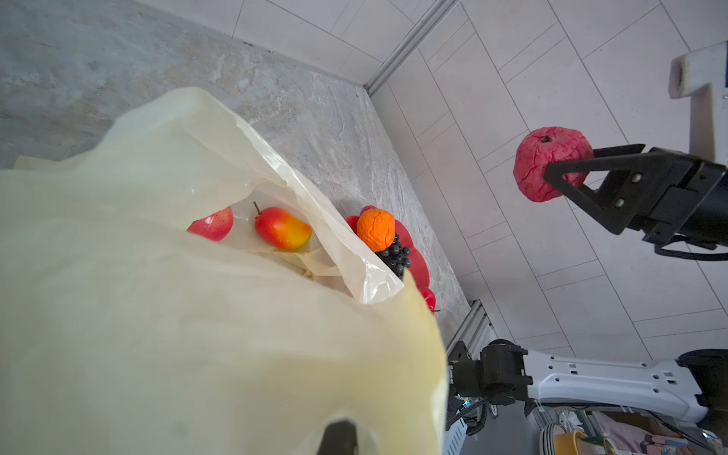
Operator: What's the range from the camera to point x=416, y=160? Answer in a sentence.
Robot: It's 831mm away.
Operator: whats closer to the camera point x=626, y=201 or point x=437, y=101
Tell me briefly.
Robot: Point x=626, y=201, I think.
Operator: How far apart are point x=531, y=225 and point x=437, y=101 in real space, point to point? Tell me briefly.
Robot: About 426mm apart.
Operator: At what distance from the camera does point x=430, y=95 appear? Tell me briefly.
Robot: Around 771mm.
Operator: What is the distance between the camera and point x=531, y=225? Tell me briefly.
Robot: Around 669mm.
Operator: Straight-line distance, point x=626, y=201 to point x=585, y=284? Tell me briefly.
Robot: ~529mm
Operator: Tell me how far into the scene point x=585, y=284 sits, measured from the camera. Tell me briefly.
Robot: Somewhere near 623mm.
